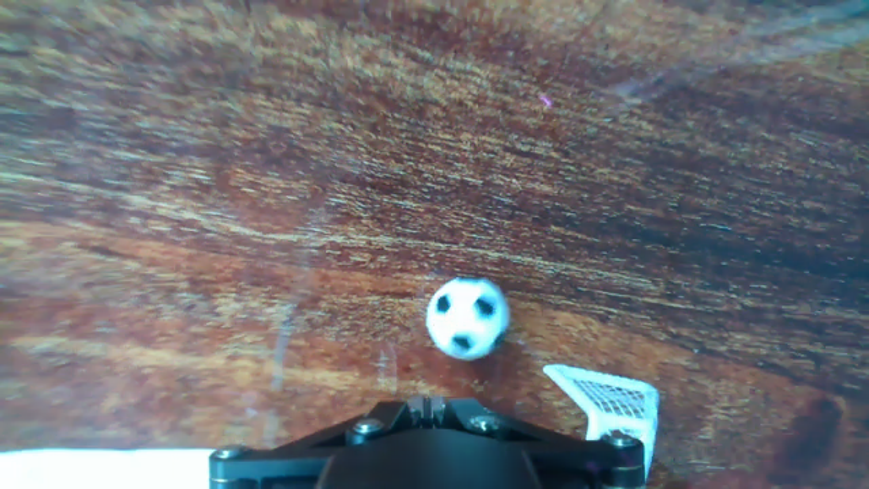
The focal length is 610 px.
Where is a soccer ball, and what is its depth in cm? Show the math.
Location: (469, 311)
Edge pixels: (427, 319), (508, 319)
Span in the image = 508 - 427 = 81 px
Physical span ≈ 3.7 cm
Distance from the camera = focal length * physical span / span in the image = 610 * 3.7 / 81 = 27.9 cm
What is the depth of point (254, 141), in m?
0.277
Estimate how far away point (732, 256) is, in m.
0.301
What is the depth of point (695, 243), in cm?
29.9
